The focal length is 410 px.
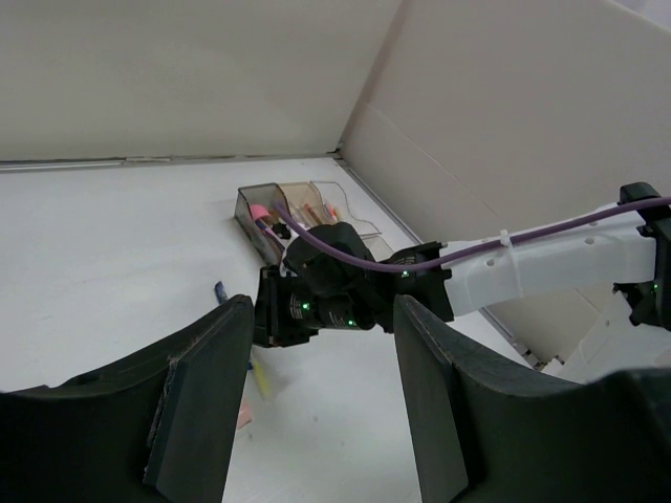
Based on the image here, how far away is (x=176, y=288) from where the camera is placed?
58.3 centimetres

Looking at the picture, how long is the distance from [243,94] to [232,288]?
40.9cm

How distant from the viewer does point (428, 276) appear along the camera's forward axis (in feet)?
1.269

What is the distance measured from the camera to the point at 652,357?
39.8 cm

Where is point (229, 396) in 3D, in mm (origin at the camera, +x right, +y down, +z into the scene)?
(-32, 40, 118)

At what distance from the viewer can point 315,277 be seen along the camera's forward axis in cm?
40.3

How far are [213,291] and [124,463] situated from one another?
1.849 ft

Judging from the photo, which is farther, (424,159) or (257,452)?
(424,159)

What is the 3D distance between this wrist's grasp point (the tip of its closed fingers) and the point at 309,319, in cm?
31.6

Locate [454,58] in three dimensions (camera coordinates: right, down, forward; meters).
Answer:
(0.241, -0.414, 0.844)

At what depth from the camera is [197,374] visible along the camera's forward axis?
0.093 m

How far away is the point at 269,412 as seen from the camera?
51.1cm

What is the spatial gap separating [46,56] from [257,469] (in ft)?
1.996

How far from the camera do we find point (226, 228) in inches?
28.07

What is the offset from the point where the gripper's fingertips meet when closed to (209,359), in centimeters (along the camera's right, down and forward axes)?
(-2.6, 0.9, -4.9)

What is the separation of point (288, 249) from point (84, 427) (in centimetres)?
36.4

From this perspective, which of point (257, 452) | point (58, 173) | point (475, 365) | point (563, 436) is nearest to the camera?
point (563, 436)

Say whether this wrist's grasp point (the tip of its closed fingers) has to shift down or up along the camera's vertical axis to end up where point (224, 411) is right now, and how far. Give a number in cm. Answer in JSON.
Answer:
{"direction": "down", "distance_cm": 2.6}

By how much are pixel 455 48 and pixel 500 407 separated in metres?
0.932

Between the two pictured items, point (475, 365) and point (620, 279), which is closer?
point (475, 365)

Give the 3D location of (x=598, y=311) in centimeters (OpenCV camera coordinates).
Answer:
(48.4, 10.1, 75.8)

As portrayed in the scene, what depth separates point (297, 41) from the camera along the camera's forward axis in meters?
0.788

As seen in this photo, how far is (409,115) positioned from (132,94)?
1.906 ft

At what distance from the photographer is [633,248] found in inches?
13.57

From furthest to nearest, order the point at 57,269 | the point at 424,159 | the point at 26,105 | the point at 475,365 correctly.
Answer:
the point at 424,159 → the point at 26,105 → the point at 57,269 → the point at 475,365

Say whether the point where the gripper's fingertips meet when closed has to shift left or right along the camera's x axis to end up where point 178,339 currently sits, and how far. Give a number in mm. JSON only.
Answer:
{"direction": "left", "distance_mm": 33}

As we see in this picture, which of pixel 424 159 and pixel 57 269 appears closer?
pixel 57 269
